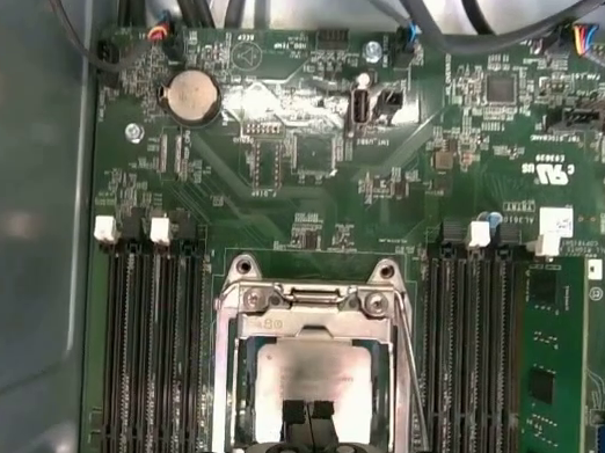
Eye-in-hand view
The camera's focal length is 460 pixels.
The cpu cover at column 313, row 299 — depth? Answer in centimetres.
About 17.4 centimetres.
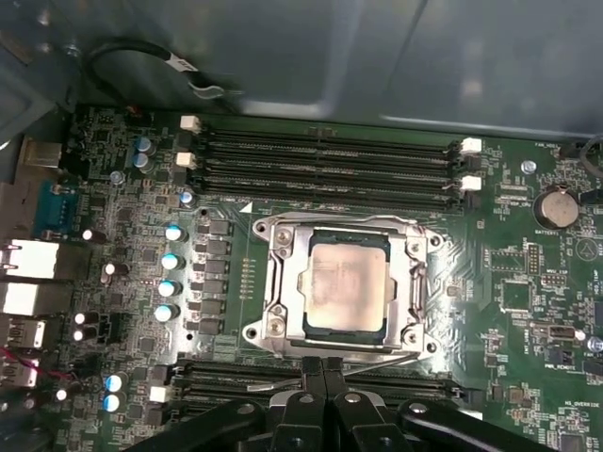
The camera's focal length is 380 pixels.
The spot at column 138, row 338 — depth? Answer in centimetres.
About 19.3 centimetres.
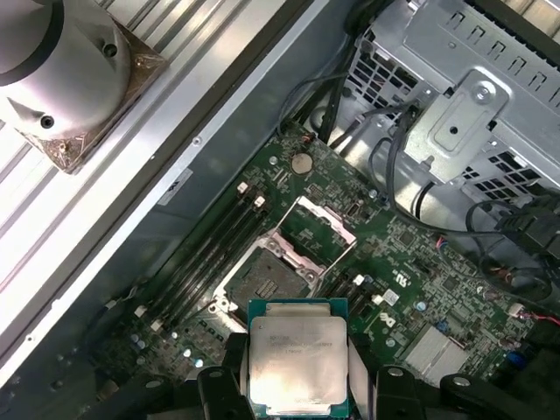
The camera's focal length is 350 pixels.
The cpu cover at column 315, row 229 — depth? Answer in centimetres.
About 33.2 centimetres.
